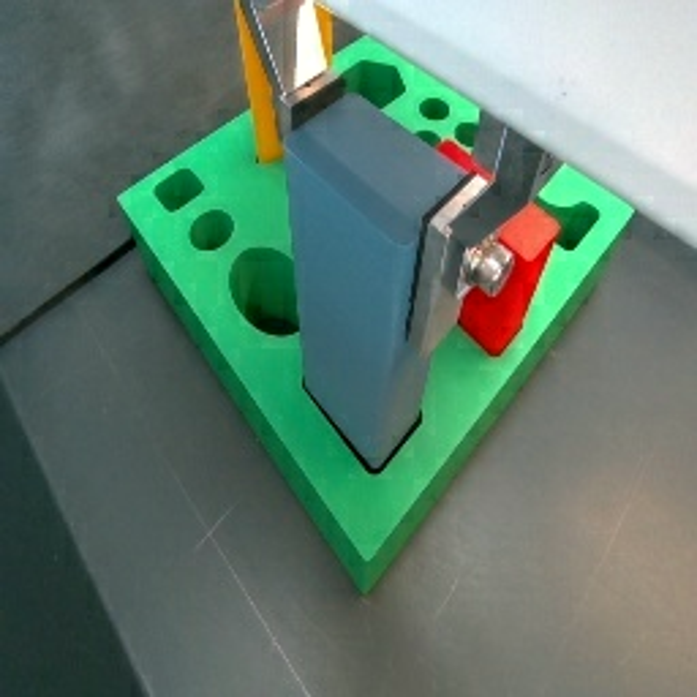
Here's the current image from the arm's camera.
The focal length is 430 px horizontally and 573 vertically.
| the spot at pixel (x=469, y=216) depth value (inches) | 4.4 |
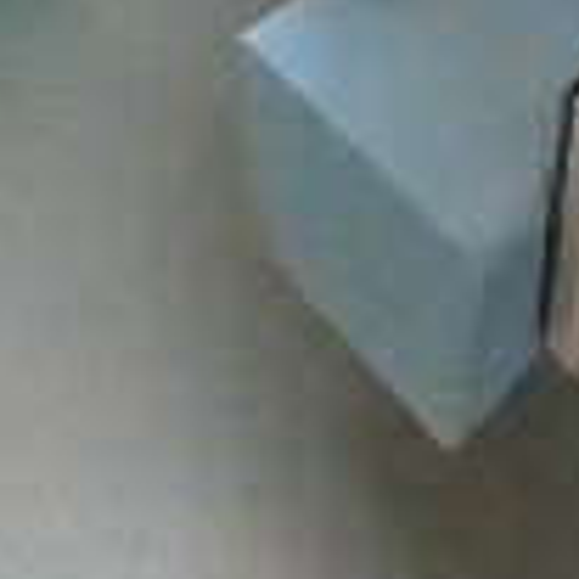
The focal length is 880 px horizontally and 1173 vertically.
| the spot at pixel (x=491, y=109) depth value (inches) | 4.6 |
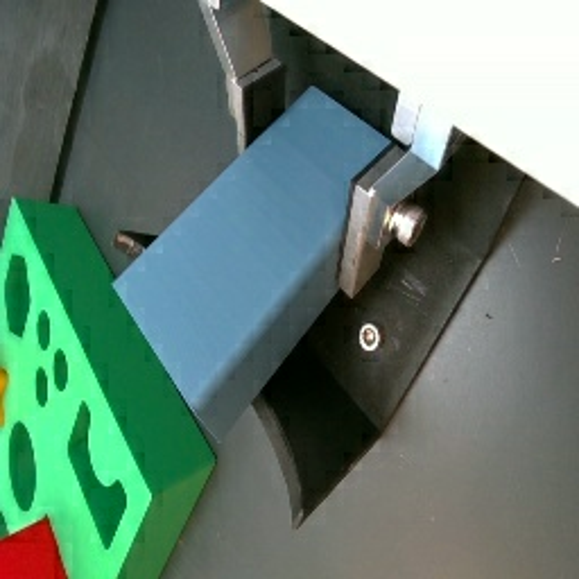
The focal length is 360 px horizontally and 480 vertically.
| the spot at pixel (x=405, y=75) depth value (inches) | 2.9 |
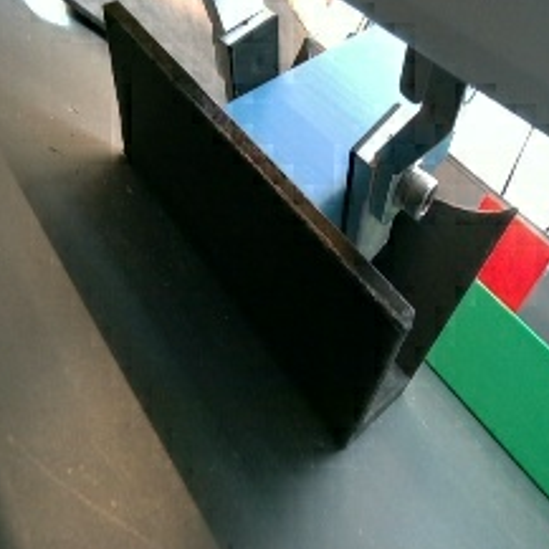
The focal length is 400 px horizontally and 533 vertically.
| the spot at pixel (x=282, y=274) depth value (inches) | 4.0 |
